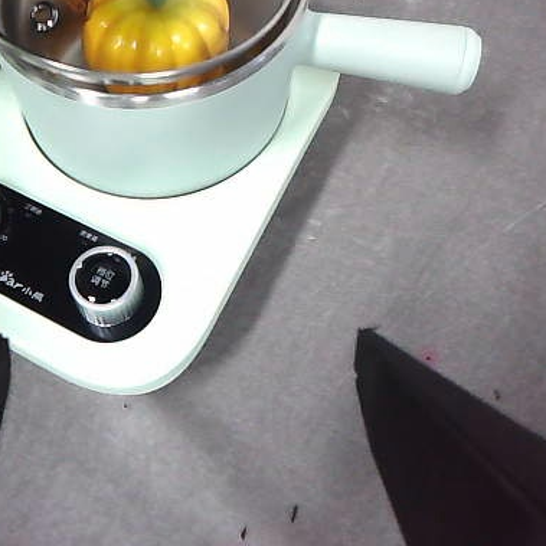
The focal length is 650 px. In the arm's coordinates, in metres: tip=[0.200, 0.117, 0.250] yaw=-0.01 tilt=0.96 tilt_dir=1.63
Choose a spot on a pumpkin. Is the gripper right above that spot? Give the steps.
Pumpkin: pixel (154, 15)
Going straight down, the gripper lands at: (225, 523)
Offset right in the picture ~ -0.025 m
Offset up in the picture ~ 0.221 m
Picture right, in the arm's axes = (cos(yaw), sin(yaw)) = (cos(-0.01), sin(-0.01)) = (1.000, -0.010)
Picture up, in the arm's axes = (-sin(yaw), cos(yaw)) = (0.010, 1.000)
Move = offset right * picture right + offset up * picture up = -0.025 * (1.000, -0.010) + 0.221 * (0.010, 1.000) = (-0.023, 0.221) m
New position = tip + move = (0.200, 0.117) + (-0.023, 0.221) = (0.177, 0.338) m
Length of the move = sqrt((-0.023)**2 + 0.221**2) = 0.222 m
Lined up (within 0.02 m)? 0.222 >= 0.02, so no
